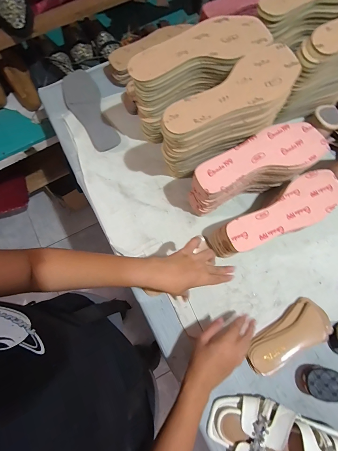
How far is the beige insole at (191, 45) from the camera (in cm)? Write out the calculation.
Endpoints: (127, 66), (268, 29)
Real size: about 23.8 cm
Size in the image = sqrt((268 - 127)^2 + (66 - 29)^2) = 146 px
Focal length: about 250 px
Distance = focal length * real size / size in the image = 250 * 23.8 / 146 = 40.8 cm
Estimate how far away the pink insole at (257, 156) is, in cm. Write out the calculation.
Endpoints: (193, 176), (324, 138)
Real size: about 23.3 cm
Size in the image = sqrt((324 - 193)^2 + (176 - 138)^2) = 136 px
Distance = focal length * real size / size in the image = 250 * 23.3 / 136 = 42.8 cm
